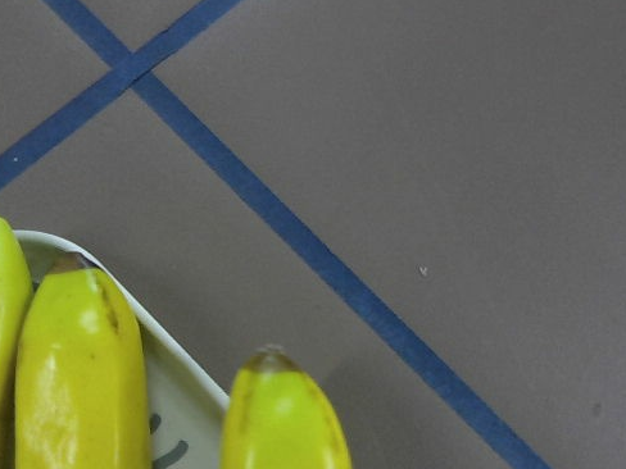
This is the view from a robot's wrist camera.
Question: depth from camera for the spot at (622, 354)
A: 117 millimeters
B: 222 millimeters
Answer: B

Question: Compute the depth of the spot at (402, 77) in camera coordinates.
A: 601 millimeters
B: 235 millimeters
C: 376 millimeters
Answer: B

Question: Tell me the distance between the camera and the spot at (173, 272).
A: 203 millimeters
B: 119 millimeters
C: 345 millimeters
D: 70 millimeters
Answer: A

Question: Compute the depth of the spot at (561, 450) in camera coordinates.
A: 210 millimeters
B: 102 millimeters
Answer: A

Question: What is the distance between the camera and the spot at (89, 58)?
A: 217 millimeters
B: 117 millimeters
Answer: A

